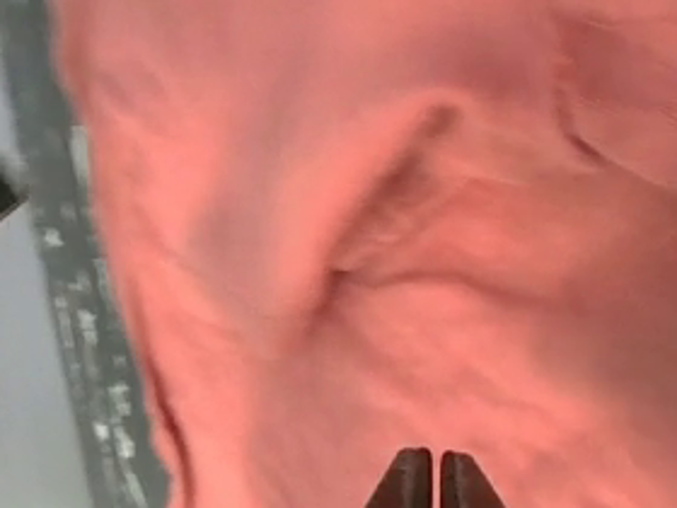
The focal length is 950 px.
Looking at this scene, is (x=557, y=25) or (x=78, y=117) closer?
(x=557, y=25)

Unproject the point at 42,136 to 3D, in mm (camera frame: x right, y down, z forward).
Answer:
(-134, -52, 458)

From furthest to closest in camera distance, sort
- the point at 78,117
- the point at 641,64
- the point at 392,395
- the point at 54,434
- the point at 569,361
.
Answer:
1. the point at 54,434
2. the point at 78,117
3. the point at 392,395
4. the point at 569,361
5. the point at 641,64

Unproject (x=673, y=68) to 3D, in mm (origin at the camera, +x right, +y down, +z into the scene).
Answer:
(45, -25, 127)

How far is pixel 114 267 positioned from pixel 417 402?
0.202 metres

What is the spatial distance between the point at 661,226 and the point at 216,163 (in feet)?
0.519

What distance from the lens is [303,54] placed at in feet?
0.704

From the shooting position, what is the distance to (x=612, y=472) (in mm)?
159

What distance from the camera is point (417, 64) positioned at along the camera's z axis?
175 mm

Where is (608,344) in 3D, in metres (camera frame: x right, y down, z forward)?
(0.045, 0.015, 0.153)

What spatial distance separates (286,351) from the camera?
0.880ft

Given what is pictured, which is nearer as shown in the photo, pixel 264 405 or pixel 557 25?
pixel 557 25

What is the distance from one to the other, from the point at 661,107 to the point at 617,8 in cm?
1.5

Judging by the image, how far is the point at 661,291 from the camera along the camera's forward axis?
140 mm

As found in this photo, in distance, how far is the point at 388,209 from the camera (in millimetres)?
192

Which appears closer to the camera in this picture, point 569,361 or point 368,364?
point 569,361

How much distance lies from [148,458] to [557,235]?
1.077ft

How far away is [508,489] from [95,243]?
0.276 meters

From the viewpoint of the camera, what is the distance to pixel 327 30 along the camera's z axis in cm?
20.3

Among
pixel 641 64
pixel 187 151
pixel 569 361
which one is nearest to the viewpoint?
pixel 641 64

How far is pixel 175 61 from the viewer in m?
0.278

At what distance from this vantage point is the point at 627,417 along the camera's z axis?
152 mm
